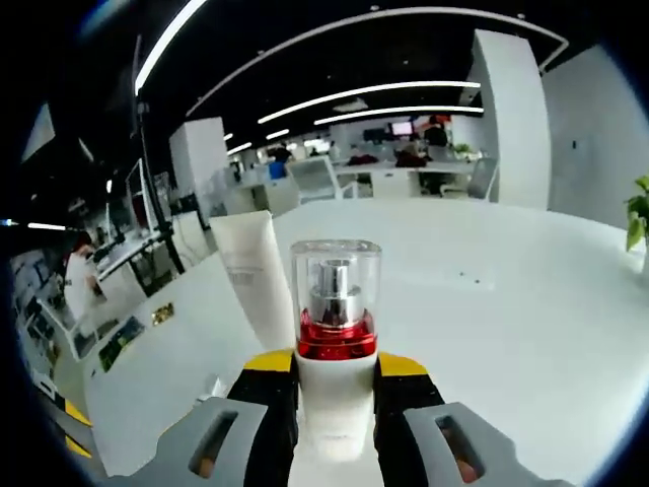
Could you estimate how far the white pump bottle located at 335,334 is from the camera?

8.6cm

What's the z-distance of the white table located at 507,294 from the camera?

26.1cm

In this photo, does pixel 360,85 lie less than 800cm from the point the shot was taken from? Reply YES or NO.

YES

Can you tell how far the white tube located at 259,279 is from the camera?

14.1cm

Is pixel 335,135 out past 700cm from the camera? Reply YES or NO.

NO

